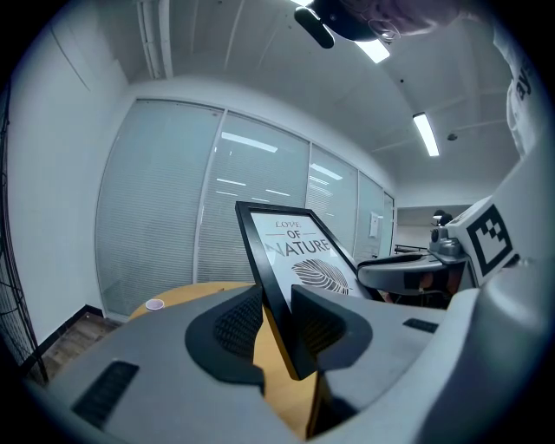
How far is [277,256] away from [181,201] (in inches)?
50.23

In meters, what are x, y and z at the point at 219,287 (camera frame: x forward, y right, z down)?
(0.840, -0.418, 0.474)

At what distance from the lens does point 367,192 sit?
226.7cm

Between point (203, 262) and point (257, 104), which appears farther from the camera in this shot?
point (257, 104)

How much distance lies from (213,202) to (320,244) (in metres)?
1.22

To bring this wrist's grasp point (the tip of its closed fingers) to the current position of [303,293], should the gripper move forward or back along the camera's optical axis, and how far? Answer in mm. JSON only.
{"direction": "back", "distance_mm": 22}

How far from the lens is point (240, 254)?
1.27 meters

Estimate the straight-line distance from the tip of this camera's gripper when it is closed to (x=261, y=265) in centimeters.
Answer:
2.7

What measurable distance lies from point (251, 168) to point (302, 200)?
2.304ft

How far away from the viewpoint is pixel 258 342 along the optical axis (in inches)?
16.47

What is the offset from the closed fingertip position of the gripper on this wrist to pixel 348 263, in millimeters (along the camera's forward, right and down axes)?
(43, 83, 0)

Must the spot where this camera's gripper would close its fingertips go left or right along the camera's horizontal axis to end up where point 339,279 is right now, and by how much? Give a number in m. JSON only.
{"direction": "right", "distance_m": 0.062}

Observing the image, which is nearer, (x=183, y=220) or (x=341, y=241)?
(x=183, y=220)

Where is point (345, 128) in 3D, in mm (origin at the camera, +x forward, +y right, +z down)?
(2008, 1281, -1767)

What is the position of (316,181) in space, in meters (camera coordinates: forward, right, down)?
(1.673, 0.511, -0.539)

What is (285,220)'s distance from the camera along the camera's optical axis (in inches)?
6.51

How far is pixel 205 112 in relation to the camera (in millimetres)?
1067

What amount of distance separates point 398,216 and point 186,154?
5075 millimetres

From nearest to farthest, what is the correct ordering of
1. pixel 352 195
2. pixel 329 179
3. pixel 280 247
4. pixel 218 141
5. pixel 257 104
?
pixel 280 247
pixel 218 141
pixel 257 104
pixel 329 179
pixel 352 195

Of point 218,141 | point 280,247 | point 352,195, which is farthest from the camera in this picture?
point 352,195

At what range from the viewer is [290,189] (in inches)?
59.32

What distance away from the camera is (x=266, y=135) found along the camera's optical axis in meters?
1.37

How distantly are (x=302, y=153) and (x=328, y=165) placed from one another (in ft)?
1.57

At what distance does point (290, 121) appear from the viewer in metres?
1.52

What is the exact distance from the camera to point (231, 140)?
1.20m

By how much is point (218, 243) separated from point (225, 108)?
1479 mm

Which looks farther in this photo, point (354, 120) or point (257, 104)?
point (354, 120)
